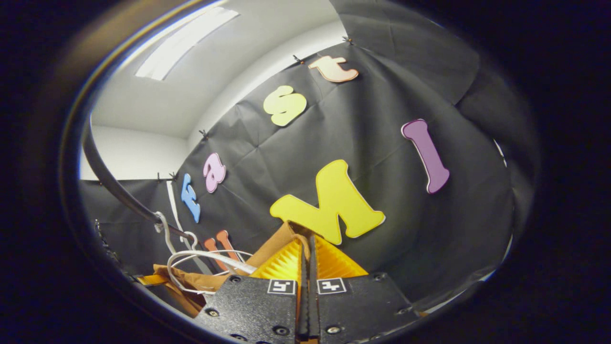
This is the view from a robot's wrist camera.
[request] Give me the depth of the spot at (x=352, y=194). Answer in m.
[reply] It's about 0.478 metres away.
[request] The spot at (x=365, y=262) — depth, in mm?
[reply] It's about 431 millimetres away.
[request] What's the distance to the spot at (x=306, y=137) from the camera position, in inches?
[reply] It's about 23.6 inches away.
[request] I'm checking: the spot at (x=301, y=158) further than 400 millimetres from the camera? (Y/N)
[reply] Y
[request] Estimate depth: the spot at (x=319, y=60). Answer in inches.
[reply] Its depth is about 25.3 inches.
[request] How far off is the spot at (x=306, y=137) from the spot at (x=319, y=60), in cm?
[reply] Close to 59.0 centimetres.
